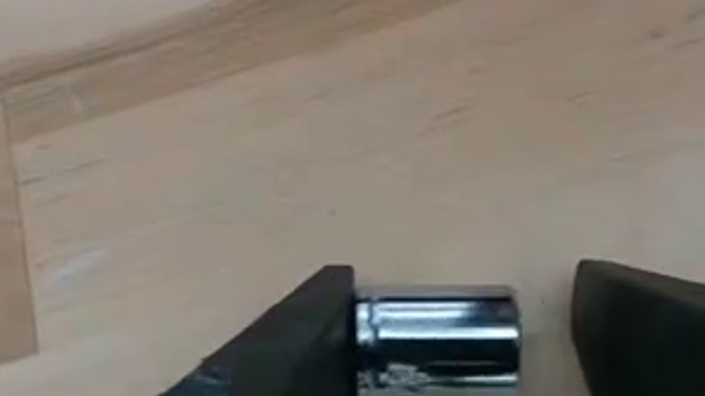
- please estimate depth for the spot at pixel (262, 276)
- Roughly 11.1 cm from the viewpoint.
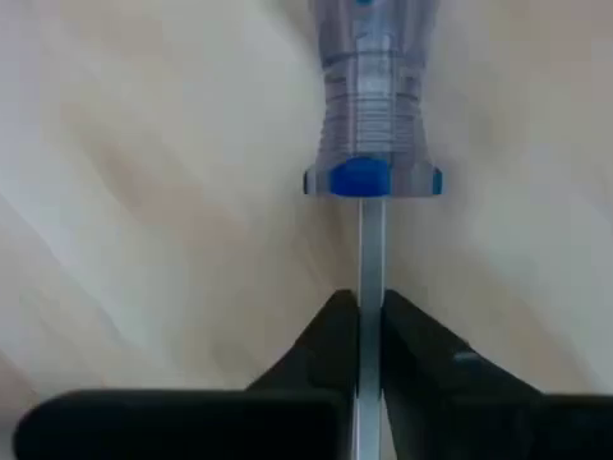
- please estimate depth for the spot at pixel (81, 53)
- Roughly 11.8 cm from the viewpoint.
